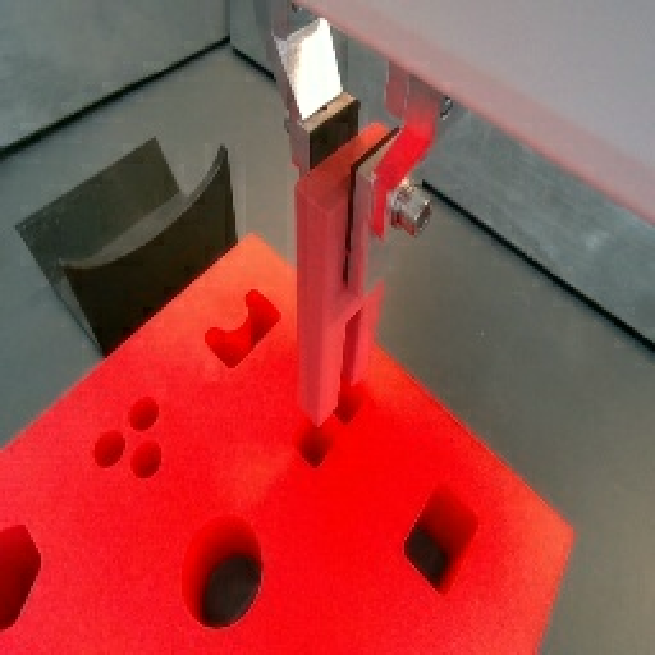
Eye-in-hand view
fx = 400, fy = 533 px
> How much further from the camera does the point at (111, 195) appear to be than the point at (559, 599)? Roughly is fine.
about 0.10 m
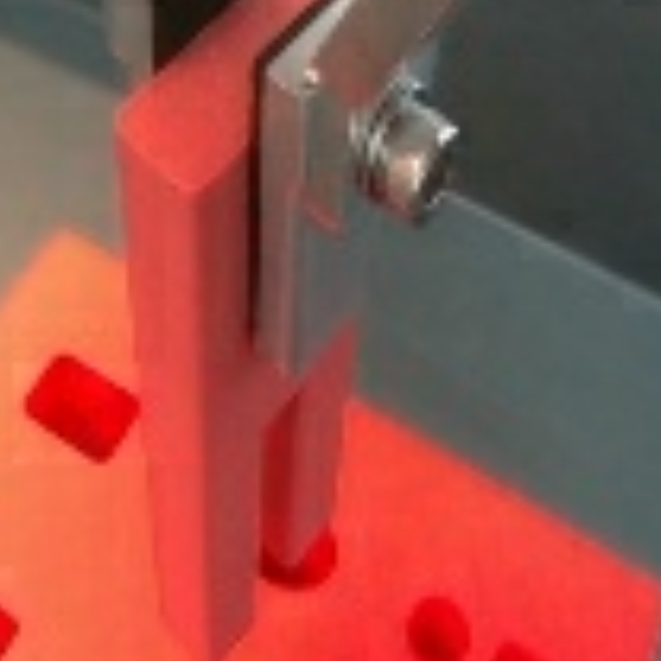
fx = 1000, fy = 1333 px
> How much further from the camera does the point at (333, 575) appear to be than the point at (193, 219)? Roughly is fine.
about 0.18 m
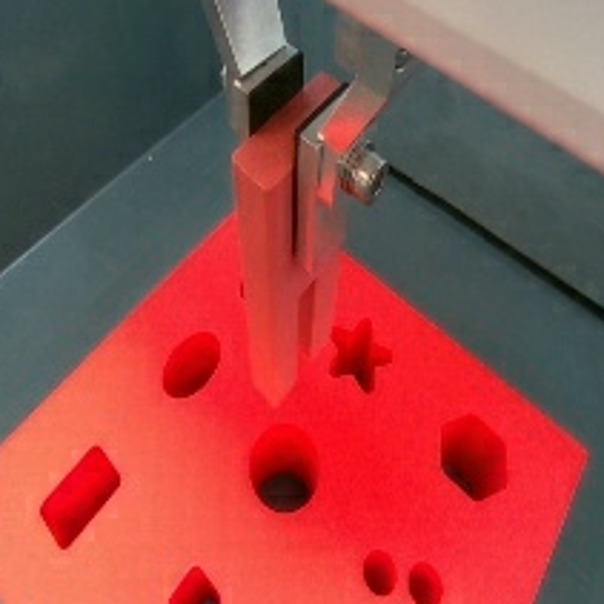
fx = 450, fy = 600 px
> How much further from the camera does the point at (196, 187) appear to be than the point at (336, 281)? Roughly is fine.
about 0.21 m
